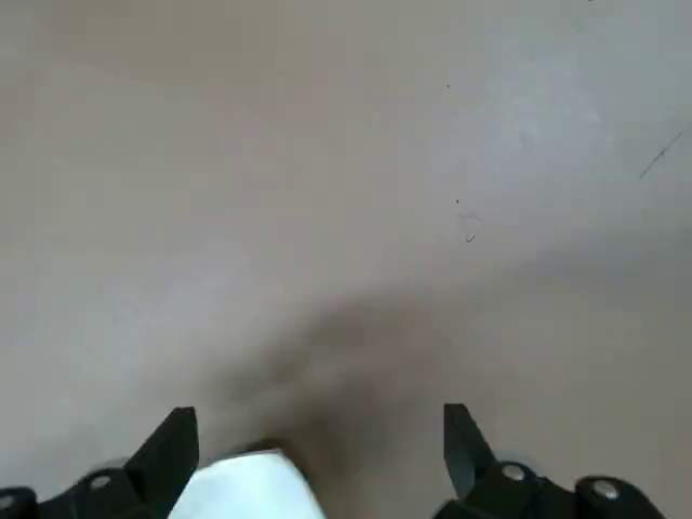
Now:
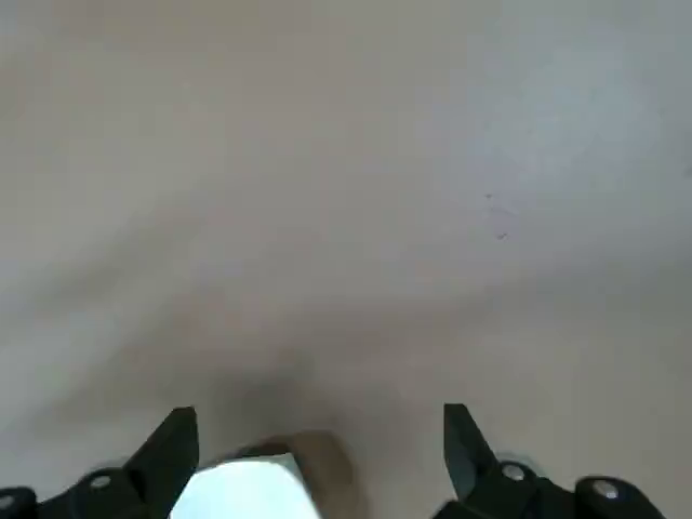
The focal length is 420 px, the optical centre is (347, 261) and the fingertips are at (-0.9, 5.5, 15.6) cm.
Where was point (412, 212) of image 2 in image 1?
[389, 217]
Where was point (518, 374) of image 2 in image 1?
[505, 370]
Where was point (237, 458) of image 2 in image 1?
[236, 454]
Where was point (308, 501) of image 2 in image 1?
[308, 496]
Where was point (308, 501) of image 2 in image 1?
[308, 496]
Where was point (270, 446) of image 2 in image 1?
[268, 440]
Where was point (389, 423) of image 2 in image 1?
[383, 420]
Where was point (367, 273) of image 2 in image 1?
[353, 275]
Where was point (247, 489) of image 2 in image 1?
[246, 482]
